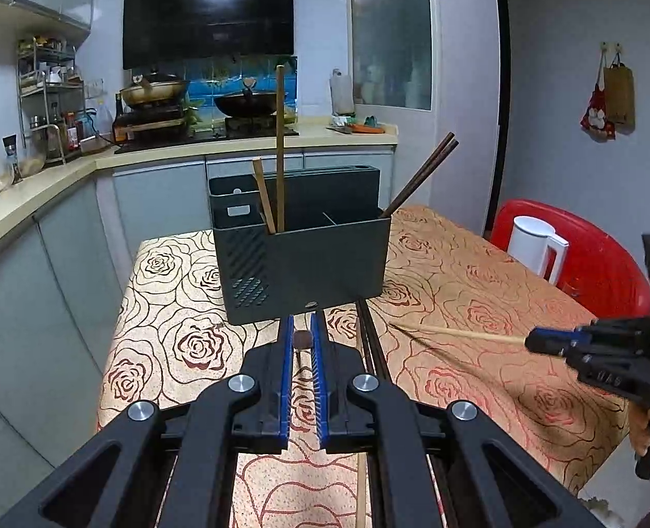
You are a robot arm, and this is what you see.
the dark organizer box depth estimate - 35.9 centimeters.
the spot at x=547, y=162 range from camera - 172.0 centimeters.
worktop pixel - x=174, y=315
